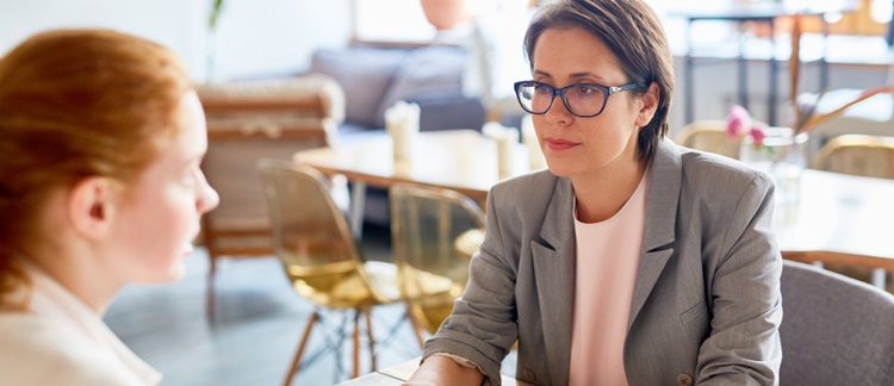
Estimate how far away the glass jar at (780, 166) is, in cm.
287.5
